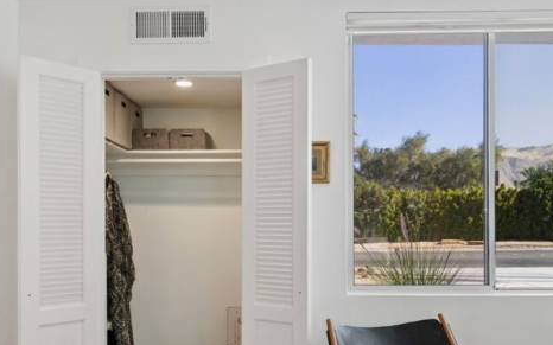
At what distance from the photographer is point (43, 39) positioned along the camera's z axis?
10.8ft

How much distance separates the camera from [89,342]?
300 centimetres

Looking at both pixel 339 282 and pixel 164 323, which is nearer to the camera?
pixel 339 282

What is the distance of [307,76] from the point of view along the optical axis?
2965mm

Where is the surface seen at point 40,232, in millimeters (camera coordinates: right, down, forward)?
(-1260, 325, 2885)

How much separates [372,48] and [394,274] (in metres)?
1.40

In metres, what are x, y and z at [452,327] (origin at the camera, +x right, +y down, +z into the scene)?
(1.03, 0.91, 3.12)

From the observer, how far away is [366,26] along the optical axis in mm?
3295

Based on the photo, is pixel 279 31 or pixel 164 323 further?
pixel 164 323

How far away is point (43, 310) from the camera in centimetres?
284

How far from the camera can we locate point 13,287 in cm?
305

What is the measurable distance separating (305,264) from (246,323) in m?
0.53

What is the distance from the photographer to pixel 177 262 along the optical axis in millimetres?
4582

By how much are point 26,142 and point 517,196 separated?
2.82 meters

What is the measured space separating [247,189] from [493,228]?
1498 millimetres

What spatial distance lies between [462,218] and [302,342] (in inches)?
49.6

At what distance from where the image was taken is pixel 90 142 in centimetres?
311

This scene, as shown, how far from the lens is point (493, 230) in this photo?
327 centimetres

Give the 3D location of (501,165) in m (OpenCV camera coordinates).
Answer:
(1.36, -0.04, 3.33)

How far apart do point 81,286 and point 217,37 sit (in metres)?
1.64

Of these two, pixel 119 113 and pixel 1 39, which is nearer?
pixel 1 39
